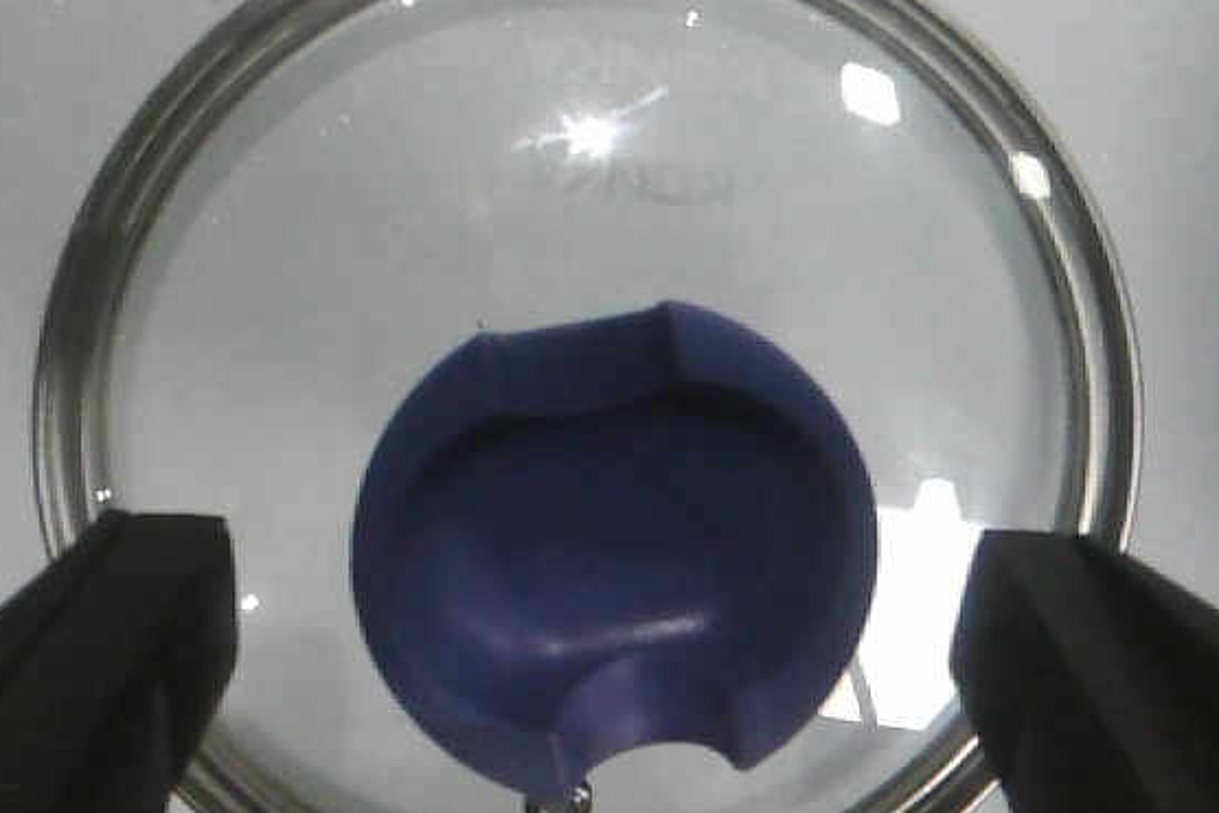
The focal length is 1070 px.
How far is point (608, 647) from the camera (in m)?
0.13
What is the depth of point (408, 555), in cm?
12.4
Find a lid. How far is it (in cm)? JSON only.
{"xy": [557, 104], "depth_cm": 17.5}
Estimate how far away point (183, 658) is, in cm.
8.8
